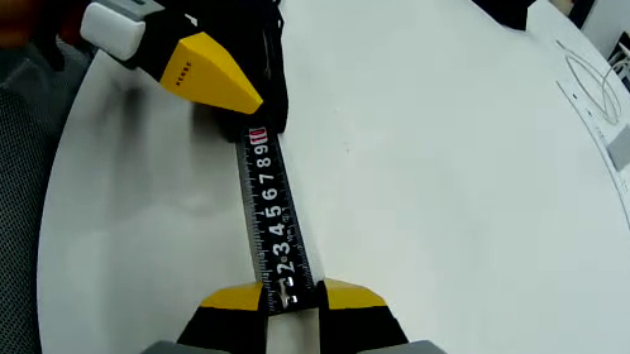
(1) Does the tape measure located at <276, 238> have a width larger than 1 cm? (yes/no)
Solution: yes
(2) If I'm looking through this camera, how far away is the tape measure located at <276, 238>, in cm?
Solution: 12.4 cm
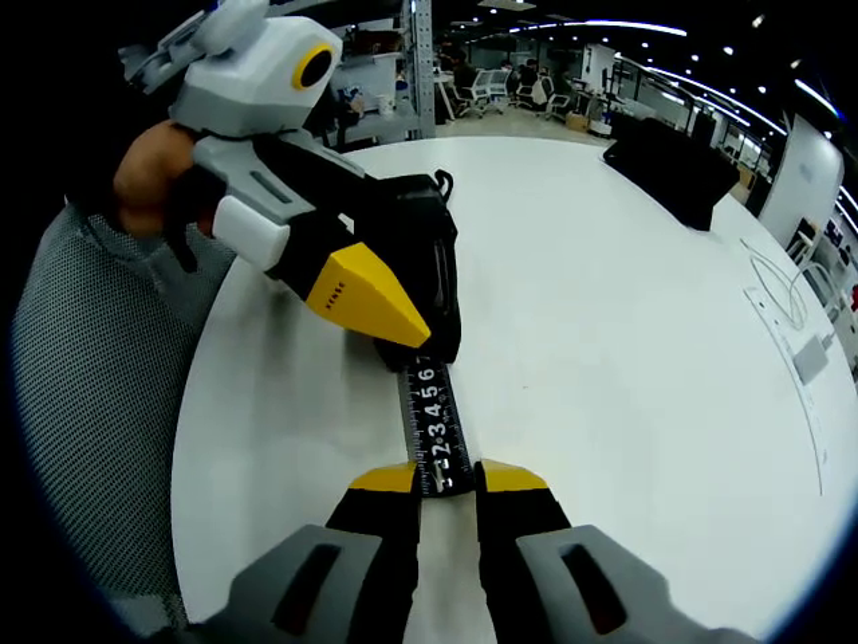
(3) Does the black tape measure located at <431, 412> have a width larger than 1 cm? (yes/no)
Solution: yes
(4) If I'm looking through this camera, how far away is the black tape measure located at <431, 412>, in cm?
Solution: 12.7 cm
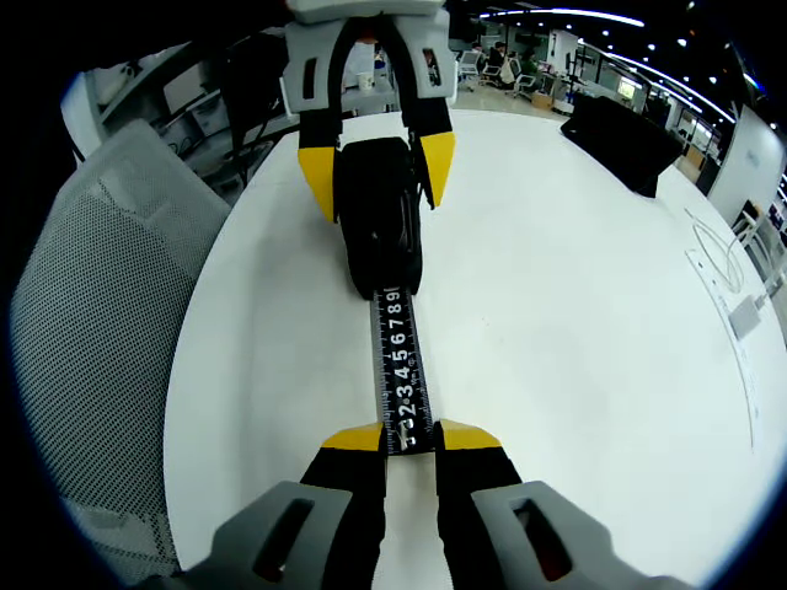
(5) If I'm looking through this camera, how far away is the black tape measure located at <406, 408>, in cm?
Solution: 11.8 cm
